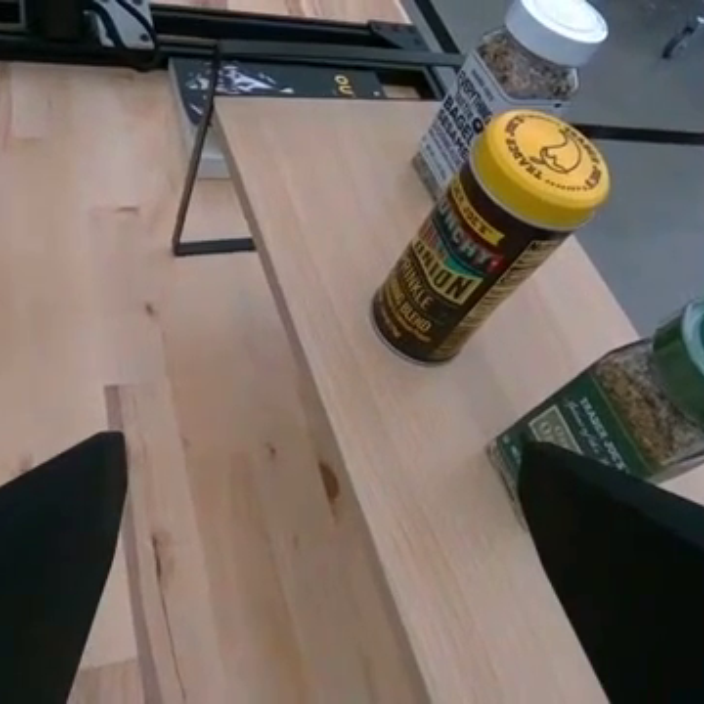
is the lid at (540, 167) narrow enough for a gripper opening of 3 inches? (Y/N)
Y
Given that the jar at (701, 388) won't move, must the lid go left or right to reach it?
Right
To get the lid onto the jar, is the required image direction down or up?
Down
